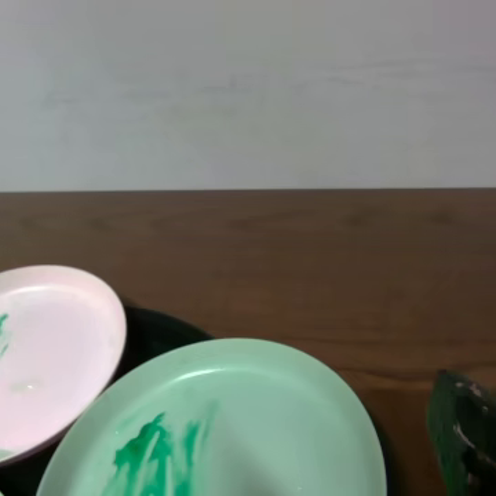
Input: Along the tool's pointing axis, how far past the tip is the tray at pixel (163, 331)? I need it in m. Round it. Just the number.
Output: 0.25
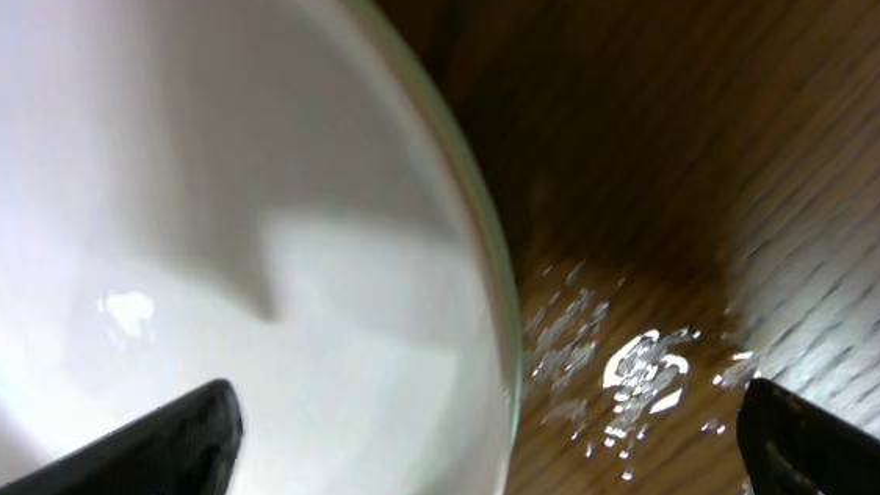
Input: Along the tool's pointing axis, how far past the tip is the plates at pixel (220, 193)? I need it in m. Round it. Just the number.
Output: 0.04
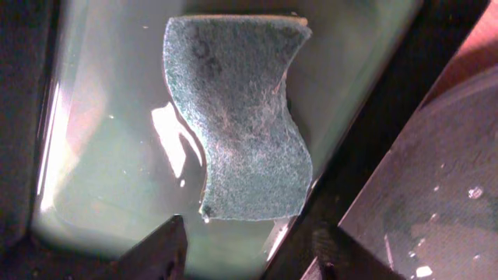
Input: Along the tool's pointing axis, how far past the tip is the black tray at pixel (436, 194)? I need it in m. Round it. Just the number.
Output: 0.09
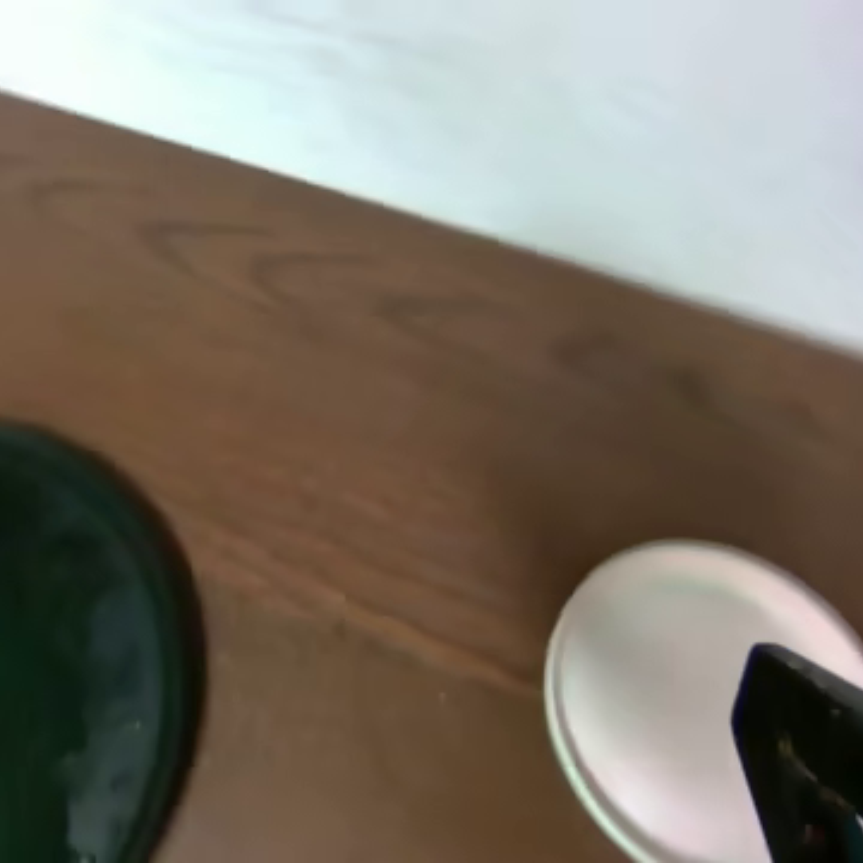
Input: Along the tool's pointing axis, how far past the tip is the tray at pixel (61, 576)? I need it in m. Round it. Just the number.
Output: 0.31
